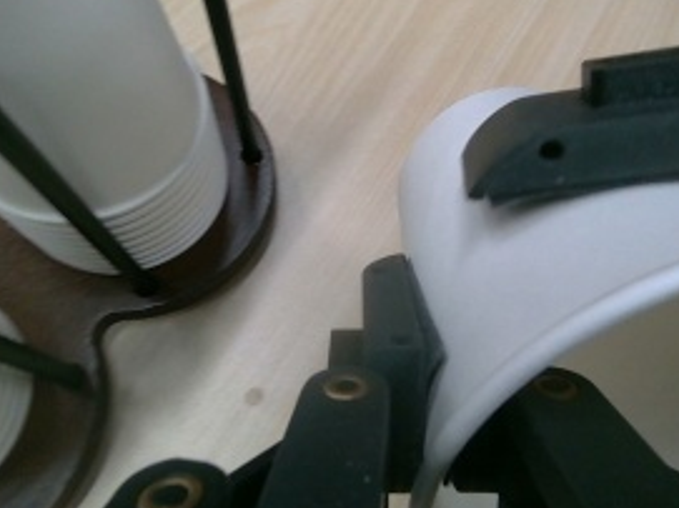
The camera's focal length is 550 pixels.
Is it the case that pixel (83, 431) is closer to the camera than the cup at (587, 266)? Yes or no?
no
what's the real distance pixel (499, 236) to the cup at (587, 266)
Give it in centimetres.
approximately 1.8 cm
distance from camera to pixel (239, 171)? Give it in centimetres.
approximately 21.6 cm
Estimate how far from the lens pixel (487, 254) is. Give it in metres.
approximately 0.082 m
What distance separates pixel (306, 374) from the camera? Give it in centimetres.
approximately 19.8 cm
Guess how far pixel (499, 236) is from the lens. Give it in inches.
approximately 3.2 in
